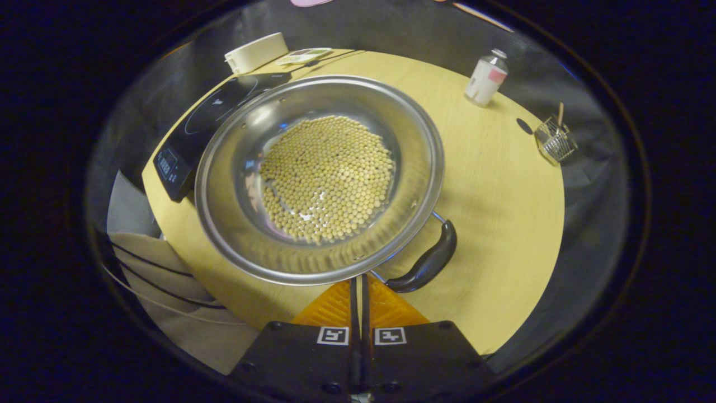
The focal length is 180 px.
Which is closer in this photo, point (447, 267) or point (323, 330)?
point (323, 330)

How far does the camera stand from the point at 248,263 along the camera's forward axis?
0.130 m

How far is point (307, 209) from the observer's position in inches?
7.96

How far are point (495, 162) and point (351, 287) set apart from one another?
1.010 feet

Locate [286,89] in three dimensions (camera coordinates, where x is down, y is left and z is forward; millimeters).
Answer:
(-175, 97, 175)

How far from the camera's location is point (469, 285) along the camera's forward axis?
7.35 inches

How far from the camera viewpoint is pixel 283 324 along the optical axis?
0.065m

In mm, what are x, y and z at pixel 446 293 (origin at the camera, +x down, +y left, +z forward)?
(126, -112, 186)

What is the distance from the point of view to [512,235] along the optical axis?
0.199m

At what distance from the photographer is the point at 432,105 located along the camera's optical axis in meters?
0.277

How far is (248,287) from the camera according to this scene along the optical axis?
18.5 cm

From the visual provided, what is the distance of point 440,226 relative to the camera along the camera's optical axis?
8.24 inches

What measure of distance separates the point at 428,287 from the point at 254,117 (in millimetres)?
339

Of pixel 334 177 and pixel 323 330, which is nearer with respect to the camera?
pixel 323 330

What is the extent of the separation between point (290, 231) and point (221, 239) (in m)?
0.081

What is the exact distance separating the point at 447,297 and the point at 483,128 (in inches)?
13.32

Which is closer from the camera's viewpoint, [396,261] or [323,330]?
[323,330]

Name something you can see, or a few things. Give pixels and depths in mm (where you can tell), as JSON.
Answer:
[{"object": "tabletop", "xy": [503, 212], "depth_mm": 211}, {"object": "induction cooktop", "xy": [209, 126]}, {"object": "pot", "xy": [319, 179], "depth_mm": 209}, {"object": "wire holder", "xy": [553, 142]}, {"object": "bottle", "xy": [486, 78]}]
